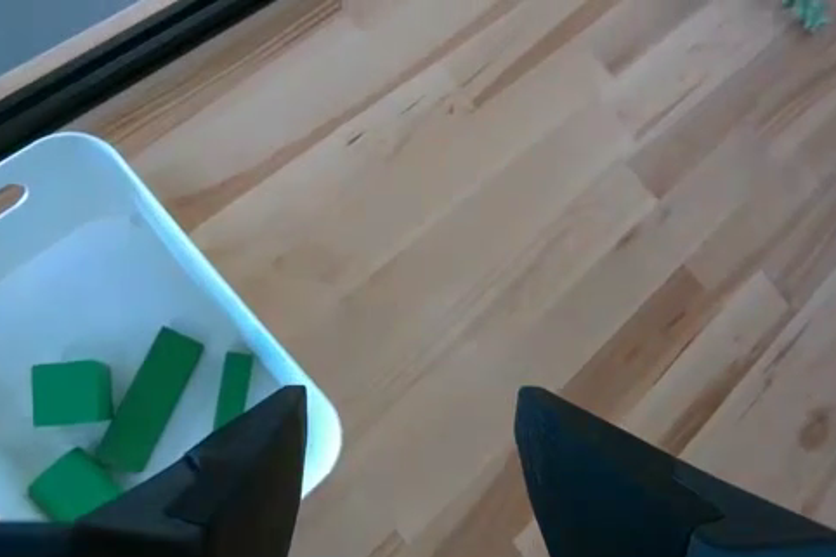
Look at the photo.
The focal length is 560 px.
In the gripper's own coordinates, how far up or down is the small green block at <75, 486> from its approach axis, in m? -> 0.113 m down
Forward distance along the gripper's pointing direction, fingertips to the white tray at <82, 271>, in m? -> 0.206 m
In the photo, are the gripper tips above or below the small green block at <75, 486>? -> Above
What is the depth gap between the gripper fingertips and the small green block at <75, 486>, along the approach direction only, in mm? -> 128 mm
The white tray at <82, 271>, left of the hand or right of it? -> Left
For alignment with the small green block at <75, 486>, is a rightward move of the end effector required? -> Nope
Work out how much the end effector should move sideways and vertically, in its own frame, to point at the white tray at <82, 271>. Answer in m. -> 0.172 m left, 0.027 m down
